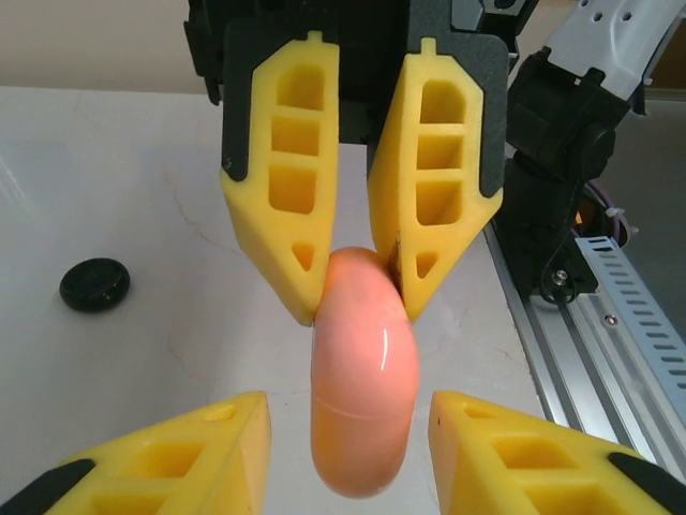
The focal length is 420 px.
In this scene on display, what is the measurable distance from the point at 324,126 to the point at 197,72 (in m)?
0.062

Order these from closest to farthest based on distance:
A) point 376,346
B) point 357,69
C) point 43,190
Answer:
point 376,346 → point 357,69 → point 43,190

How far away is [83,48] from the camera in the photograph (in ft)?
1.981

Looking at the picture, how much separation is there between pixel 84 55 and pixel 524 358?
27.59 inches

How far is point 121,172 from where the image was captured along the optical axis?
455 millimetres

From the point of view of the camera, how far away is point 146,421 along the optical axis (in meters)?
0.270

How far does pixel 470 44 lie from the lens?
0.101 m

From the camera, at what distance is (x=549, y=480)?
0.057 meters

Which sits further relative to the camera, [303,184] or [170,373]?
[170,373]

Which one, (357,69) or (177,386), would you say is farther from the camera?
(177,386)

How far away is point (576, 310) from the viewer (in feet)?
1.159

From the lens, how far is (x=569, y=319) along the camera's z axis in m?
0.348

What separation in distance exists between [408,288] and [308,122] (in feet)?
0.145

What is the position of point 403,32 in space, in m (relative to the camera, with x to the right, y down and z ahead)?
(0.015, -0.055, 0.104)

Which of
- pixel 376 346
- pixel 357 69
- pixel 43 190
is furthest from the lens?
pixel 43 190

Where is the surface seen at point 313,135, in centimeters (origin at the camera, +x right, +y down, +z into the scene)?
(-0.7, -2.7, 9.7)

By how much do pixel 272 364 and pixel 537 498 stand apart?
0.863 feet

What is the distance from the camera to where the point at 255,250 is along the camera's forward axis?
9.8cm

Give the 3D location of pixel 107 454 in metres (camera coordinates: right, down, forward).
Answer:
(-0.037, 0.031, 0.065)

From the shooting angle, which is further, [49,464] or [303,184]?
[49,464]

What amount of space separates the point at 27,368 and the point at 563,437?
0.344 metres

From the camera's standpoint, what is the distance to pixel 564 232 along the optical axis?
1.207ft

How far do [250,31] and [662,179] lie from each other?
0.581m
